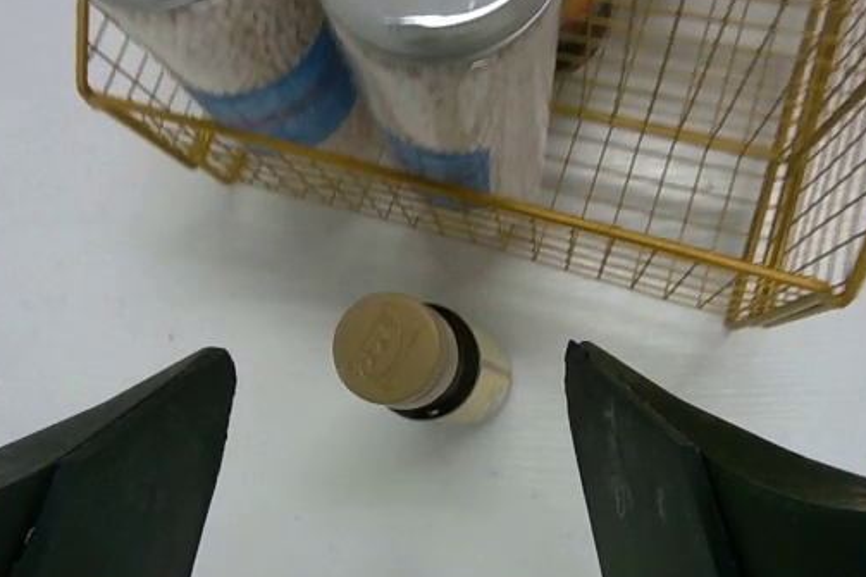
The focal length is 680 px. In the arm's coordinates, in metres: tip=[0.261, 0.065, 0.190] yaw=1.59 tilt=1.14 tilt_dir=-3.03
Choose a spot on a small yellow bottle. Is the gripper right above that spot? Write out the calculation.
Small yellow bottle: pixel (408, 355)
Going straight down, the gripper lands at: (413, 367)
Offset right in the picture ≈ -0.001 m
Offset up in the picture ≈ 0.003 m
Picture right, in the arm's axes = (cos(yaw), sin(yaw)) = (cos(1.59), sin(1.59)) = (-0.019, 1.000)
Picture up, in the arm's axes = (-sin(yaw), cos(yaw)) = (-1.000, -0.019)
Move = offset right · picture right + offset up · picture up = -0.001 · (-0.019, 1.000) + 0.003 · (-1.000, -0.019) = (-0.003, -0.001) m
New position = tip + move = (0.261, 0.065) + (-0.003, -0.001) = (0.258, 0.064) m
Distance to move = √((-0.003)² + (-0.001)²) = 0.003 m
Lined up (within 0.02 m)? 0.003 < 0.02, so yes
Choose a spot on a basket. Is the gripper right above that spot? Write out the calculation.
Basket: pixel (737, 135)
Going straight down, the gripper lands at: (413, 367)
Offset right in the picture ≈ 0.121 m
Offset up in the picture ≈ 0.118 m
Picture right, in the arm's axes = (cos(yaw), sin(yaw)) = (cos(1.59), sin(1.59)) = (-0.019, 1.000)
Picture up, in the arm's axes = (-sin(yaw), cos(yaw)) = (-1.000, -0.019)
Move = offset right · picture right + offset up · picture up = 0.121 · (-0.019, 1.000) + 0.118 · (-1.000, -0.019) = (-0.120, 0.119) m
New position = tip + move = (0.261, 0.065) + (-0.120, 0.119) = (0.141, 0.184) m
Distance to move = √((-0.120)² + 0.119²) = 0.169 m
Lined up (within 0.02 m)? 0.169 ≥ 0.02, so no
